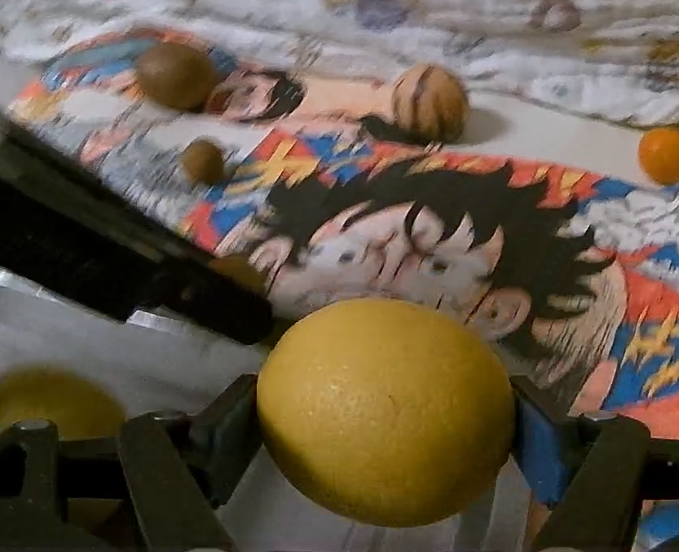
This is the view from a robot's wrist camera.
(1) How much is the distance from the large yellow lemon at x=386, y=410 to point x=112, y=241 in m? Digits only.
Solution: 0.073
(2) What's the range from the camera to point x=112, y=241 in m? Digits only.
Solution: 0.134
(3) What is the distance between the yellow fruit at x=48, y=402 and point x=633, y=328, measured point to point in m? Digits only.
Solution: 0.222
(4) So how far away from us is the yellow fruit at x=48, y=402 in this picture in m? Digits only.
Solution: 0.170
